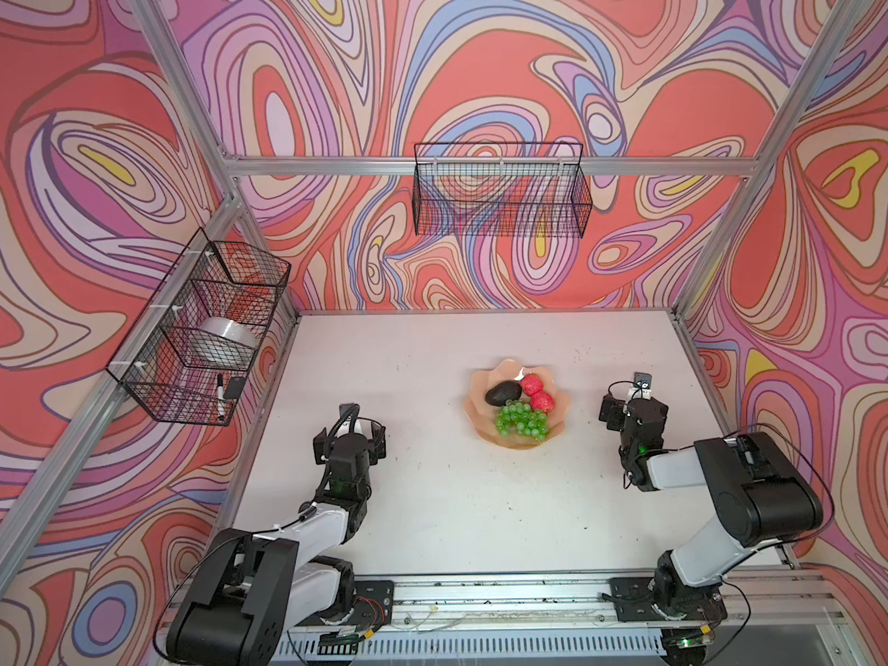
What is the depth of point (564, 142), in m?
0.920
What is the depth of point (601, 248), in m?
1.133
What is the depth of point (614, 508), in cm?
86.7
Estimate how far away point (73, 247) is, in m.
0.576
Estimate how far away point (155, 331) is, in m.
0.676
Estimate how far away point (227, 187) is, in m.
0.929
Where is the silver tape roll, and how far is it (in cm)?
(236, 331), 75.0 cm
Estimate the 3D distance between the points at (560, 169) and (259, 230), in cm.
75.7
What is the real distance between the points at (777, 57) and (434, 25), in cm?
66.5
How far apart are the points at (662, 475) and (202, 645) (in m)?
0.654
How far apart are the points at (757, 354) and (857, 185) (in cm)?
38.2
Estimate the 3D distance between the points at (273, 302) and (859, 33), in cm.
117.1
